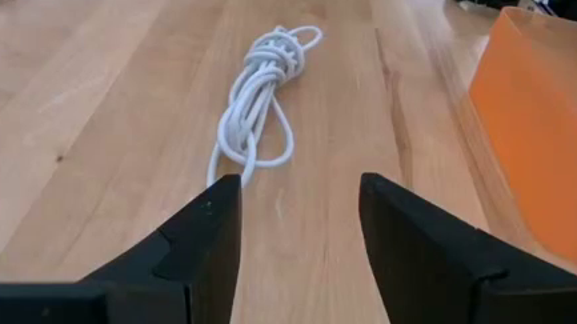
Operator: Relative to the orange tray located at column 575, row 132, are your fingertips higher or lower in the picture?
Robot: lower
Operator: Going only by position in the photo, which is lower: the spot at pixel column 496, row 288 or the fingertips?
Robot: the spot at pixel column 496, row 288
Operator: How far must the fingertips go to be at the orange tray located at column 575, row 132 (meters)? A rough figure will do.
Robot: 0.19
